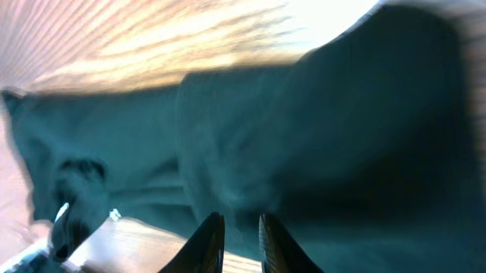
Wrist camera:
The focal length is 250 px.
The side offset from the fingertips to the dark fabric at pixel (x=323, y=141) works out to 4.1 centimeters right.
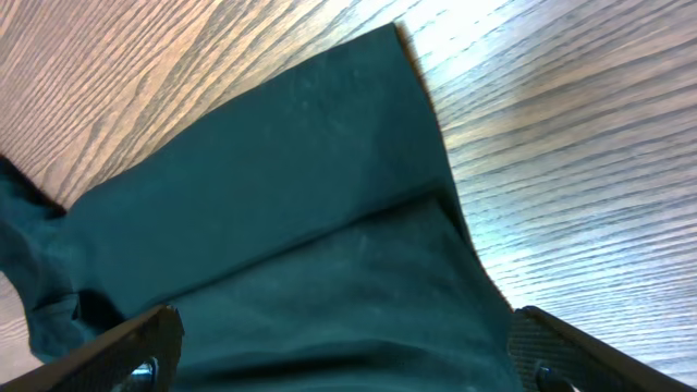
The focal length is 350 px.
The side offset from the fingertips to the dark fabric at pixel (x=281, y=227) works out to 4.5 centimeters left.
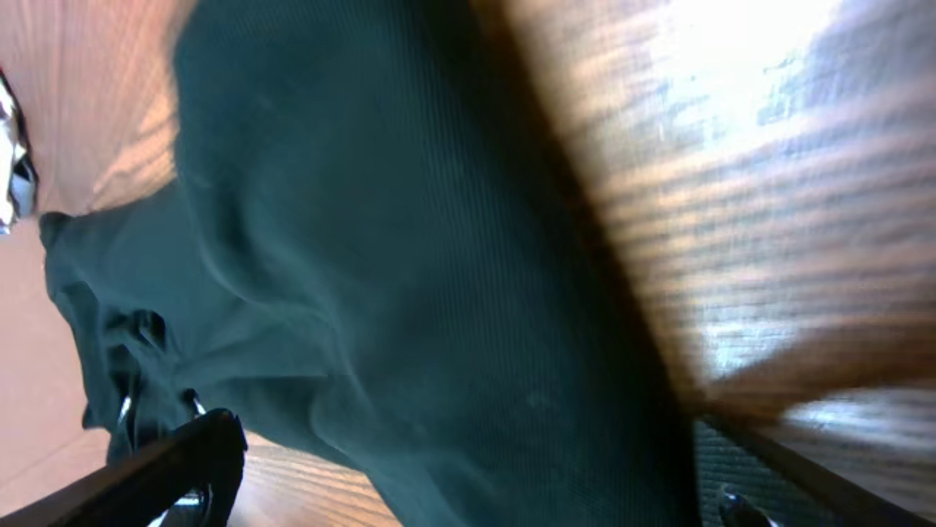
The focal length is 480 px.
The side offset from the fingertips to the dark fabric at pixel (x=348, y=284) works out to 2.9 centimeters left.
